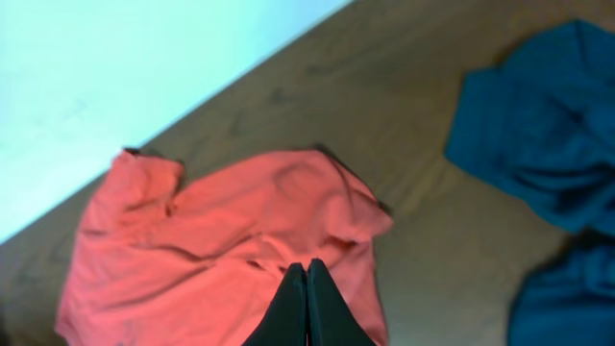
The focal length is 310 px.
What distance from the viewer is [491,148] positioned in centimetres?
39.7

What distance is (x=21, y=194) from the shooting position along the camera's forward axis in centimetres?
57.6

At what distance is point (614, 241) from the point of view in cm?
32.4

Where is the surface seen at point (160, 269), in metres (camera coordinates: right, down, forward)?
(-0.242, 0.165, 0.522)

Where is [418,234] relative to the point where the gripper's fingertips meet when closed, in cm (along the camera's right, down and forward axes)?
(15.0, 4.8, 31.4)

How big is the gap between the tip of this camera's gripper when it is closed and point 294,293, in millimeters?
24

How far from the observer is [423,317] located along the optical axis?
38.4 cm

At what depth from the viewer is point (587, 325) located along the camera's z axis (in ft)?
1.073

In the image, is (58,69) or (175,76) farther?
(175,76)

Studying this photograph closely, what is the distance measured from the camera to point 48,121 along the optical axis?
47.5cm

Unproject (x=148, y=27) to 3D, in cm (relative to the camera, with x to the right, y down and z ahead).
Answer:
(-21.7, -20.1, 43.0)

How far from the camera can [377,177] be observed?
444 millimetres

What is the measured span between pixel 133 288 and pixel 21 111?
32.1cm

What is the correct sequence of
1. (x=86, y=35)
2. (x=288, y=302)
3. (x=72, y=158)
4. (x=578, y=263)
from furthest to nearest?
1. (x=72, y=158)
2. (x=86, y=35)
3. (x=578, y=263)
4. (x=288, y=302)

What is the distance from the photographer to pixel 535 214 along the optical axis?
0.371 meters

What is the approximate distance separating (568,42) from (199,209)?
0.577 metres

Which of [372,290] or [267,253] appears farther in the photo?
[267,253]

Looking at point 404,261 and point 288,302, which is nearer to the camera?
point 288,302

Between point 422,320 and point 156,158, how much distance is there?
51.4 centimetres

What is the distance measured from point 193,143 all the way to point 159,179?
9.0 centimetres

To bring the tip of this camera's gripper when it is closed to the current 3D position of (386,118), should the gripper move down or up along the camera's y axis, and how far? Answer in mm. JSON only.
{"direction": "up", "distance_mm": 113}

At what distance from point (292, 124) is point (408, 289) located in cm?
29.6

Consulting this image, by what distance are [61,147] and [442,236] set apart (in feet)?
2.037

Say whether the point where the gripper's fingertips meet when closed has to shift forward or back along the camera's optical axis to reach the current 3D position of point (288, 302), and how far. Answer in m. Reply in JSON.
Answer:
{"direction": "back", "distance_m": 0.027}

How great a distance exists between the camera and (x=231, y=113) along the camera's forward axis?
21.72 inches

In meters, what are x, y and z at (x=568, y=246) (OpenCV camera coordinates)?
(0.301, 0.086, 0.353)

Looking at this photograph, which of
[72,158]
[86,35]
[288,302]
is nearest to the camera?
[288,302]
